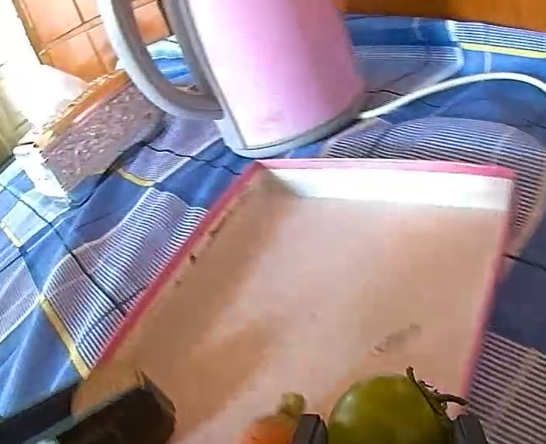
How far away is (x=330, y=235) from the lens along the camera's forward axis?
30.0 centimetres

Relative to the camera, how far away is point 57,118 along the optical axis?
1.737 feet

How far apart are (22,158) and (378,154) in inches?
18.02

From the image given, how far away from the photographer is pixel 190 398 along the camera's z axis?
240 mm

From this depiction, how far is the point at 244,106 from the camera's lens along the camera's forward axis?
15.64 inches

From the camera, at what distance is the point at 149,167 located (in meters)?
0.532

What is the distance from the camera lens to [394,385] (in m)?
0.113

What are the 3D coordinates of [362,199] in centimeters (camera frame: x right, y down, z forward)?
(5.9, -1.6, 31.6)

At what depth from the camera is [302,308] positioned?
0.858 feet

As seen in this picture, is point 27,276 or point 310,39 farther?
point 27,276

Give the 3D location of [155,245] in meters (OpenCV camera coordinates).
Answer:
(-0.095, 0.016, 0.377)

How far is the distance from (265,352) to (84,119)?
0.411 m

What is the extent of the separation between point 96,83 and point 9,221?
0.238 meters

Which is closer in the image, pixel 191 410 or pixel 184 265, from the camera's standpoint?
pixel 191 410

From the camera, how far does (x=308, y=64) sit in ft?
1.247

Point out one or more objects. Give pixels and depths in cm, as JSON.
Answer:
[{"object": "green fruit", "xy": [388, 434], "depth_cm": 10.4}]

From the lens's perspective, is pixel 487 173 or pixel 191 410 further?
pixel 487 173

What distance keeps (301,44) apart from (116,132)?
29.1 centimetres
